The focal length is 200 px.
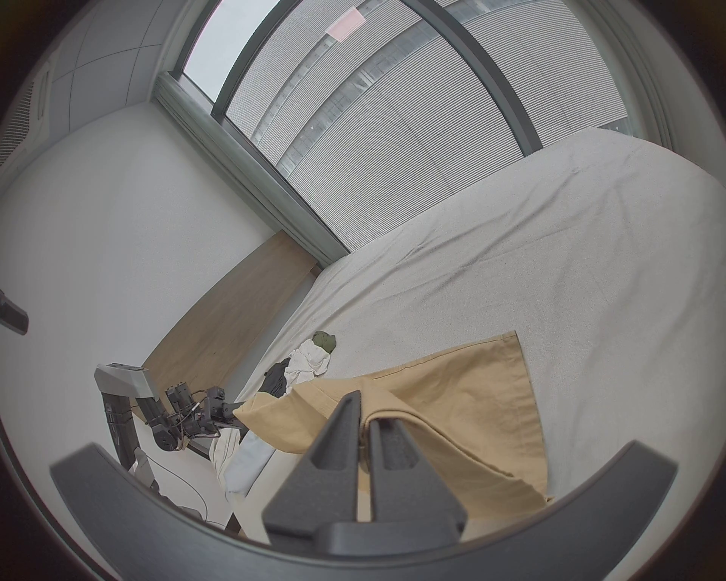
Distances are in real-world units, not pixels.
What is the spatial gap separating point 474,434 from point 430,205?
1.17 m

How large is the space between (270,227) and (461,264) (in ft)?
4.62

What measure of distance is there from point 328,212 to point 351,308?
3.050ft

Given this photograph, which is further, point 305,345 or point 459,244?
point 305,345

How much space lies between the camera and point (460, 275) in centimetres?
44.1

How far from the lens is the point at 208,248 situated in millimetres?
1031

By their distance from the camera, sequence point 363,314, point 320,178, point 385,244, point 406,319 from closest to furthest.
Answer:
point 406,319 → point 363,314 → point 385,244 → point 320,178

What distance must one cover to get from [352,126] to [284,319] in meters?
1.26

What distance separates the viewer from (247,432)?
1.606 ft

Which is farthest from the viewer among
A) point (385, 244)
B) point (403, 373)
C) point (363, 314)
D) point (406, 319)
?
point (385, 244)

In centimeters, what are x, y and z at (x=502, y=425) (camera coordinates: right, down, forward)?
(17.1, 16.3, 17.7)

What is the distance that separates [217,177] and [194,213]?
407 mm

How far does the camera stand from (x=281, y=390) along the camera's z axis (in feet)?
1.82

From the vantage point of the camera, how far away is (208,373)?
2.598 feet

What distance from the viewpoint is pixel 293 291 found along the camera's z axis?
133.1 cm

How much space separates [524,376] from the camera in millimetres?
201

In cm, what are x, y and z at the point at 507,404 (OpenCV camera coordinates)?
(18.5, 14.2, 19.2)

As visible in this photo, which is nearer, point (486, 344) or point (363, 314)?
point (486, 344)

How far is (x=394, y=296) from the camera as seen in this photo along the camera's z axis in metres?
0.58

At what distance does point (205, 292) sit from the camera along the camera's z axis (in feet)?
3.11

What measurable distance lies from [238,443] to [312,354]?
1.496 ft

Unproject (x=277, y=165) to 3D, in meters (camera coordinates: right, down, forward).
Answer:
(-0.629, -0.930, 1.230)

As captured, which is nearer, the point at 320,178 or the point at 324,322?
the point at 324,322
